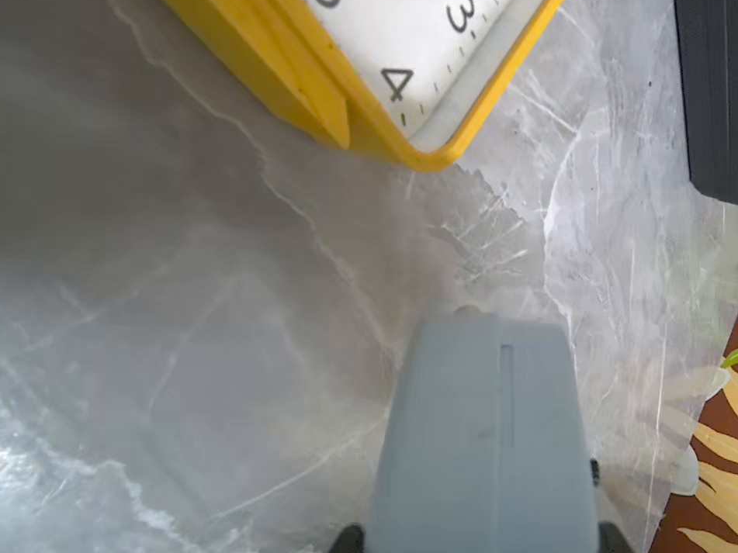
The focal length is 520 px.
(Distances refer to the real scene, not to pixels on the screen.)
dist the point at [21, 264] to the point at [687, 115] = 349 millimetres
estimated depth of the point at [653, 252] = 346 millimetres
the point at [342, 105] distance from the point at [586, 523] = 93 millimetres
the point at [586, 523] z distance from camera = 83 millimetres
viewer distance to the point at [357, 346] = 200 millimetres
